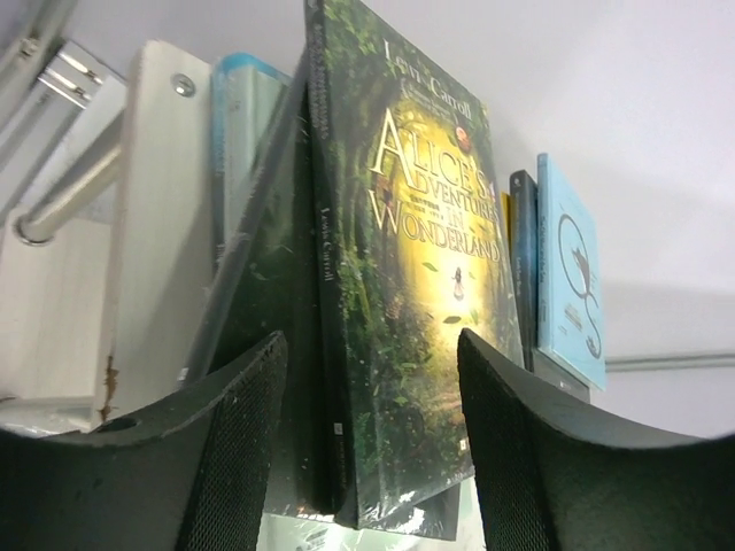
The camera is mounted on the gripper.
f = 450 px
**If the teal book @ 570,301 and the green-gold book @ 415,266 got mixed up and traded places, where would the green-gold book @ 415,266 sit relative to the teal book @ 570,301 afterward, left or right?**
right

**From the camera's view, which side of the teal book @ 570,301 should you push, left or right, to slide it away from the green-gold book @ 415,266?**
left

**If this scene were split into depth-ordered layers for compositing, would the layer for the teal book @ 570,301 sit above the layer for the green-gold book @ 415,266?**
no

